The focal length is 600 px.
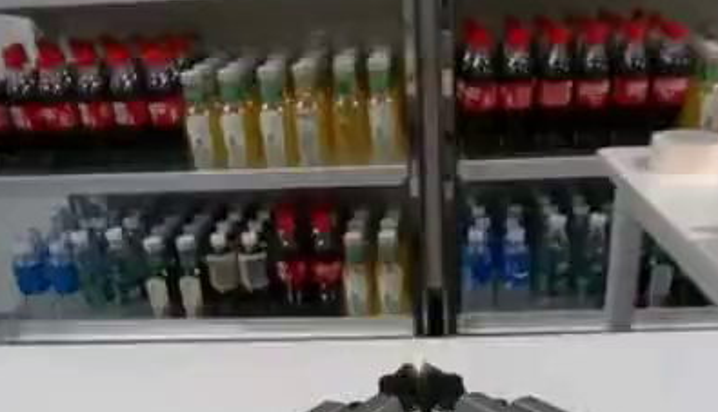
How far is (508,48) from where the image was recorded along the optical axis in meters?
1.14

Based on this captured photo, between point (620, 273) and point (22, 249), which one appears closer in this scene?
point (620, 273)

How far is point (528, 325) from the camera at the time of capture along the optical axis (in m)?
1.20

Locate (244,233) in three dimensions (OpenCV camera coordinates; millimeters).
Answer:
(-240, 60, 1296)

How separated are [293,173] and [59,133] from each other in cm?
48.7

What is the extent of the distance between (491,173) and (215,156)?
548 mm

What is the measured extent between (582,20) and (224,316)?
0.97m

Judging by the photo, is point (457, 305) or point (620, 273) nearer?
point (620, 273)

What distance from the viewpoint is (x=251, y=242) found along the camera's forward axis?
50.44 inches

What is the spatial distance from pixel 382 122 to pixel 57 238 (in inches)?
30.61

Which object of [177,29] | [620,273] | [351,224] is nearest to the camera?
[620,273]

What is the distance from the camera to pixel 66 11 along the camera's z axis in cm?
149.2

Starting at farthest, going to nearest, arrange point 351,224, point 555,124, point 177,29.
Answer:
point 177,29, point 351,224, point 555,124

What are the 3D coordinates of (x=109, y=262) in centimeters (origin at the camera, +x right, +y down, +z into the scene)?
(-52.8, 12.2, 131.7)

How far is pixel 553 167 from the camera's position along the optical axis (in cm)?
113.9

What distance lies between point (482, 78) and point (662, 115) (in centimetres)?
35.4

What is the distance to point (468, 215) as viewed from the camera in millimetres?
1335

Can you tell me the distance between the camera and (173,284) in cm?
133.9

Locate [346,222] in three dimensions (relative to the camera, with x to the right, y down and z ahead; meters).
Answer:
(-0.026, 0.038, 1.341)

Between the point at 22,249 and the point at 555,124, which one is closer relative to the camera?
the point at 555,124

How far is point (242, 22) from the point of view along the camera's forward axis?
1.45m

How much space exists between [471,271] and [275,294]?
0.43 metres

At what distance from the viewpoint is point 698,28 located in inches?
51.89
